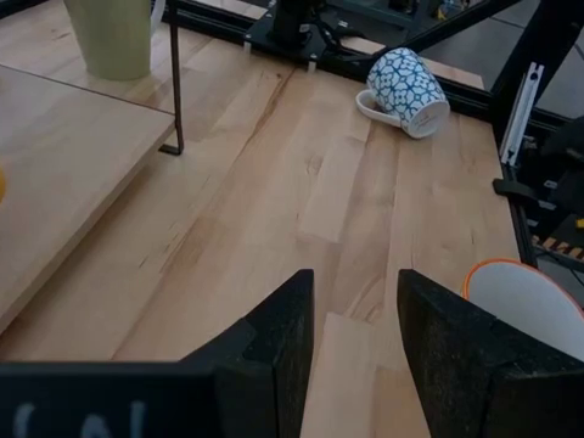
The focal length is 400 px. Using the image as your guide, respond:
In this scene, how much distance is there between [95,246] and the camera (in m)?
0.342

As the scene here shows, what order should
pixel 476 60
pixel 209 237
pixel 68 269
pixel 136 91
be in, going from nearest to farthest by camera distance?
pixel 68 269 → pixel 209 237 → pixel 136 91 → pixel 476 60

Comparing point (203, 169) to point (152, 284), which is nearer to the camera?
point (152, 284)

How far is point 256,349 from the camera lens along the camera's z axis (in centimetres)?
6.4

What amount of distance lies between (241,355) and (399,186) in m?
0.433

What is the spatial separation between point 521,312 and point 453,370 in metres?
0.230

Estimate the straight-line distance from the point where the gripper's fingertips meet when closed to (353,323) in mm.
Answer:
234

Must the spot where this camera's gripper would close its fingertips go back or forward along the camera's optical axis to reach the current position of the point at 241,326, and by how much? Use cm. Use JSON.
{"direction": "back", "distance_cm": 3.5}

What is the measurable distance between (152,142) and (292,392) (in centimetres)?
34.5

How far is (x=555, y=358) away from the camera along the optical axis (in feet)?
0.188

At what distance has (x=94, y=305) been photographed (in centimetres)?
30.5

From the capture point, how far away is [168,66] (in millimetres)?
564

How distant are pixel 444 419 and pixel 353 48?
74.1 cm

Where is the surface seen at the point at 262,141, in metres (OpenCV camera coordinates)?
(-0.035, -0.093, 0.483)

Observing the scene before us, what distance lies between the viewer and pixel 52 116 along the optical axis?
0.382 m

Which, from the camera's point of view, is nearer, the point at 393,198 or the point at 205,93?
the point at 393,198

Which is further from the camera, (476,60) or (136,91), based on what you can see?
(476,60)

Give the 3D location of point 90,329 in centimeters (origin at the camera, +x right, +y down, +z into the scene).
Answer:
(-14.4, 7.9, 29.3)

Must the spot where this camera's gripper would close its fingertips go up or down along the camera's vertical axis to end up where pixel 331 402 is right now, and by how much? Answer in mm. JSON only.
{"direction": "down", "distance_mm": 113}

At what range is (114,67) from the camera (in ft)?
1.668

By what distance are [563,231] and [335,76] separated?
185.0 centimetres

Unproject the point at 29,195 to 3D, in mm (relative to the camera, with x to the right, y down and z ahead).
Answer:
(-197, -18, 313)

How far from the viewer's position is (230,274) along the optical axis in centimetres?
34.4

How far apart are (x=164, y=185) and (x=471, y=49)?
3.381 meters

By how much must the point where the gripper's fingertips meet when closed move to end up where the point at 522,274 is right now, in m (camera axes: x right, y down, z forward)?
(0.136, 0.017, 0.145)

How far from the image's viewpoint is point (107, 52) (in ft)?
1.616

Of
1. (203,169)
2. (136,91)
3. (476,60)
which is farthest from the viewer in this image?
(476,60)
